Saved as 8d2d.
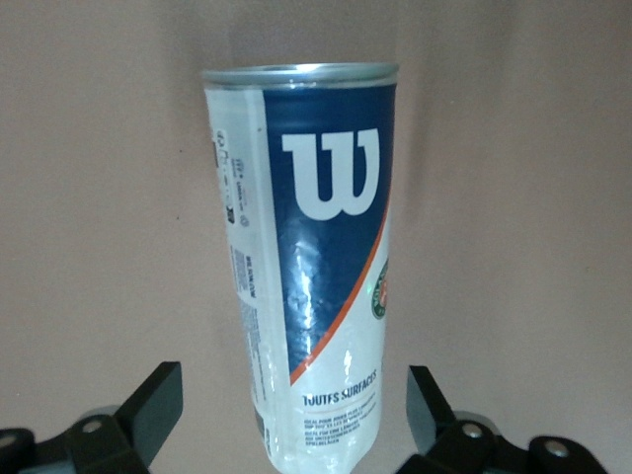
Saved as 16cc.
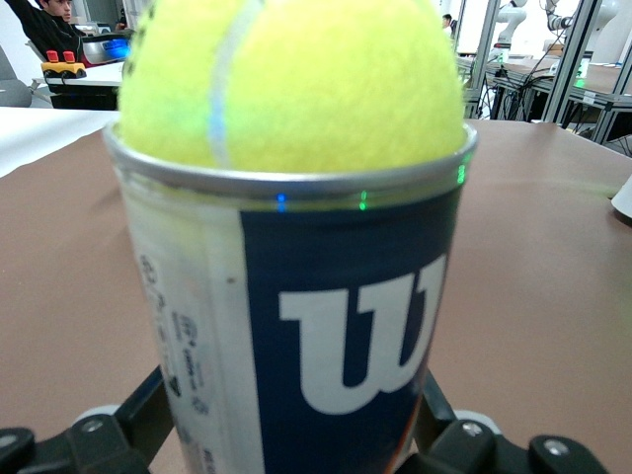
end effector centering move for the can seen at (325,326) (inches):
right by 0, up by 2
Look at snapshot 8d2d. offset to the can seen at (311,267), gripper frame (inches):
right by 0, up by 2, back by 1
